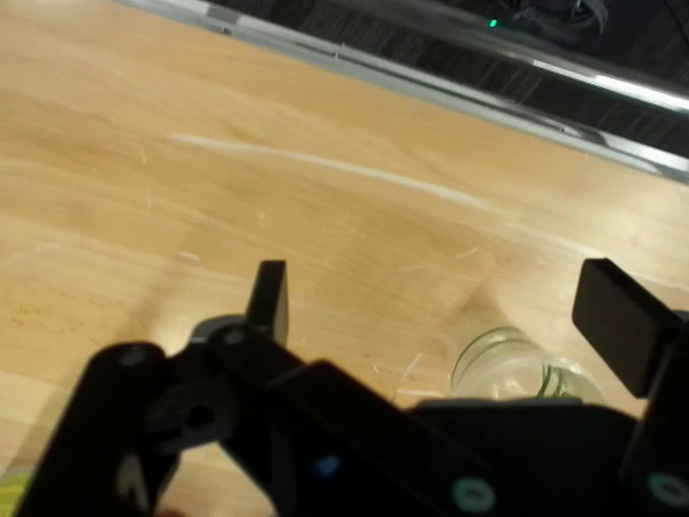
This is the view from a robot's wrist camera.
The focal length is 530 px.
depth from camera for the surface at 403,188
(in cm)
~38.3cm
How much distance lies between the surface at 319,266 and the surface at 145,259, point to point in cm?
~13.1cm
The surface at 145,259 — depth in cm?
~39.8cm
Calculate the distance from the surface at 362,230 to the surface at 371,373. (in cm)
~11.1cm
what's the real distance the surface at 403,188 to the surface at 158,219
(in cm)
~18.3cm
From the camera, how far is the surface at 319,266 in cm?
~39.4cm
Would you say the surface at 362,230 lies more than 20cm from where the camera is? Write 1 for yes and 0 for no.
1
